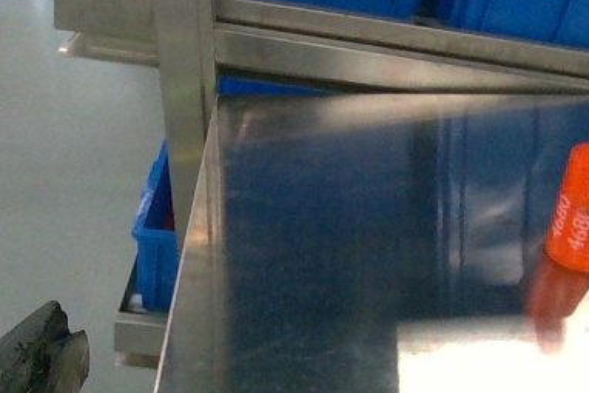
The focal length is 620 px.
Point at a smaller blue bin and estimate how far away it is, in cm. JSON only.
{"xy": [153, 231], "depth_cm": 96.7}
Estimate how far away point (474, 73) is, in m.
0.746
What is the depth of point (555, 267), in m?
0.454
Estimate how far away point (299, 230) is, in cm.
49.4
